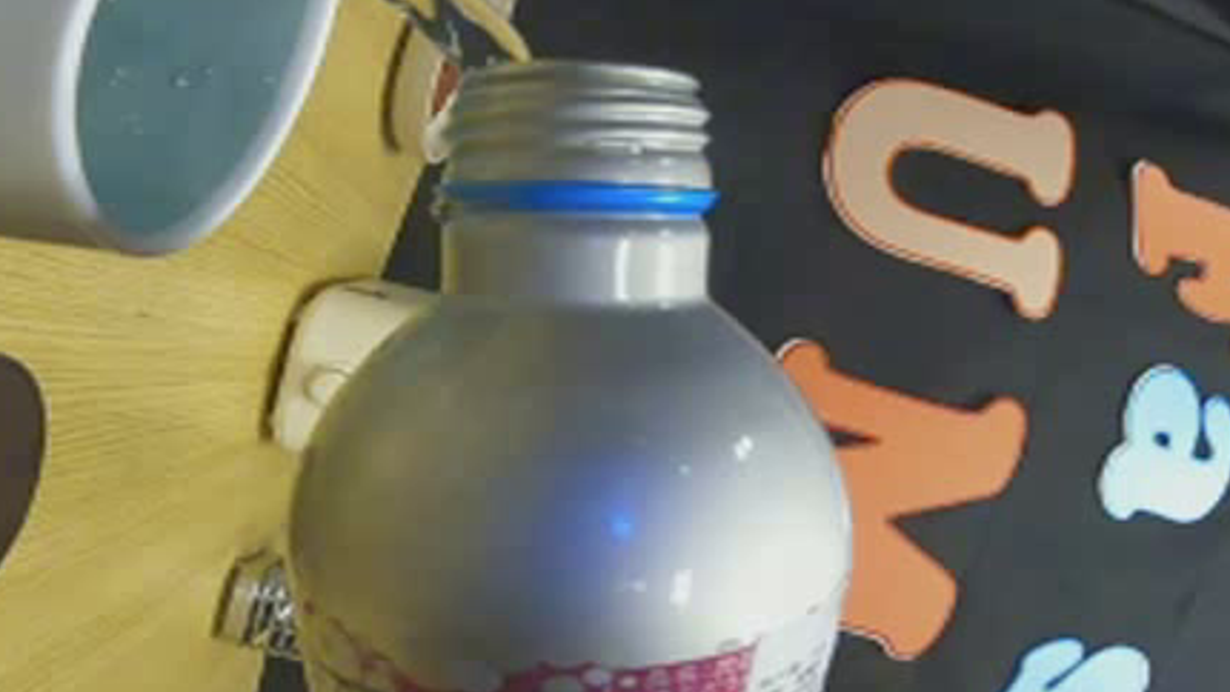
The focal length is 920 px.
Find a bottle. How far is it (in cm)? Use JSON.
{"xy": [567, 484], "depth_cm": 8.8}
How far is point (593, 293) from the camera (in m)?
0.10
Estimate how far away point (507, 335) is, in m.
0.10
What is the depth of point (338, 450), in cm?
9.8
